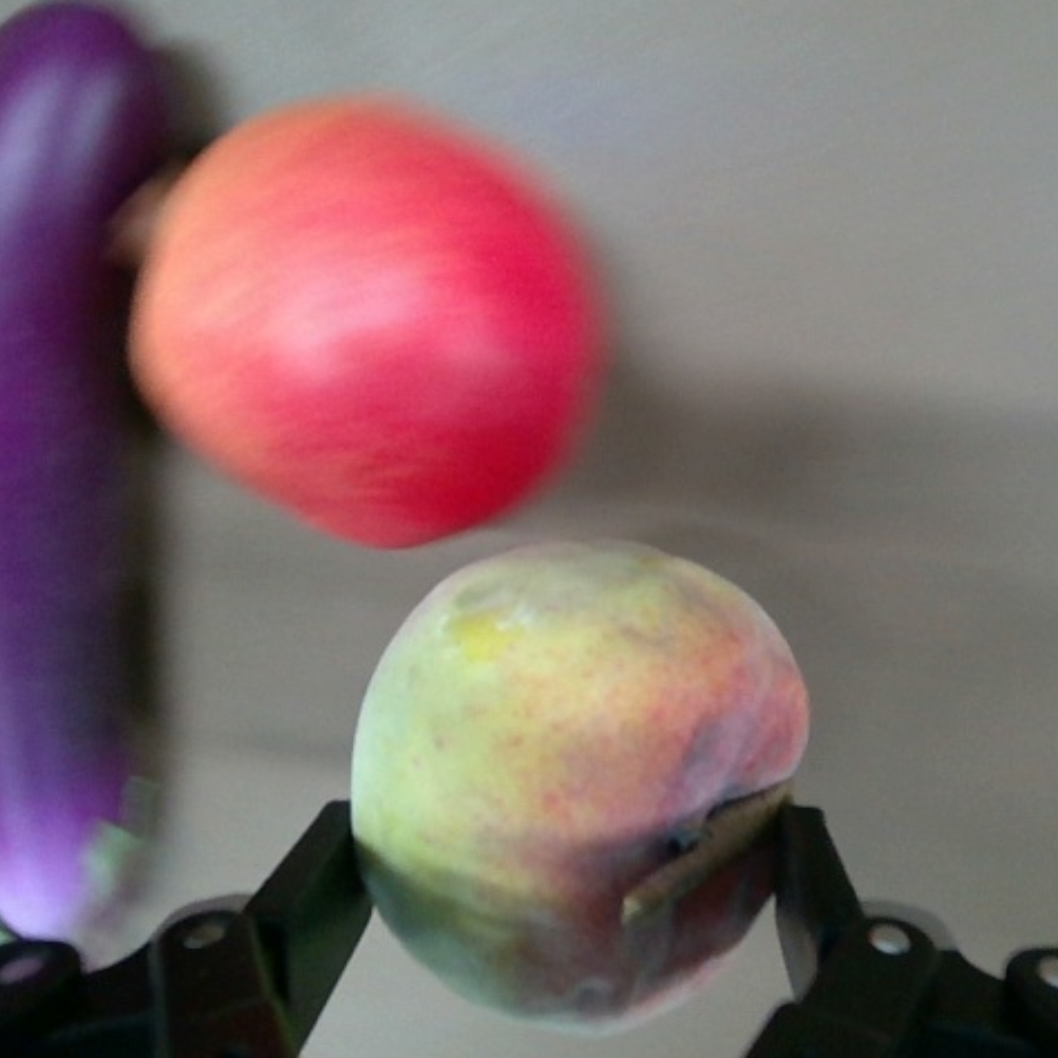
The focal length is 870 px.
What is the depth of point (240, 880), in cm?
25.3
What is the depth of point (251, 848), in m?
0.249
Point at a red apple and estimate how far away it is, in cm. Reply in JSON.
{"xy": [365, 303], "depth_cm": 13.9}
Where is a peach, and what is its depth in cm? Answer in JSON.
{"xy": [573, 698], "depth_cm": 12.1}
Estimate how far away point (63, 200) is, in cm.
16.7
